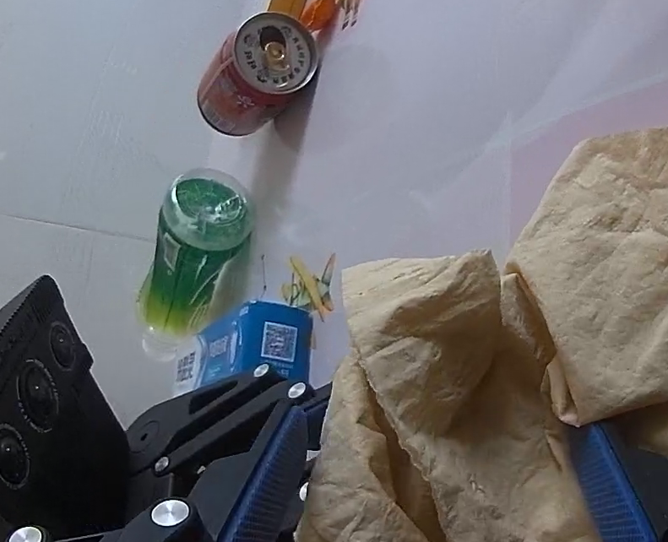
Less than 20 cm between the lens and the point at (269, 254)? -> No.
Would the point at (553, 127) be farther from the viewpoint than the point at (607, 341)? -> Yes.
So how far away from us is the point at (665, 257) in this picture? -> 8.9 cm.
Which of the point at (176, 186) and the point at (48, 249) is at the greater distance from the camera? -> The point at (48, 249).
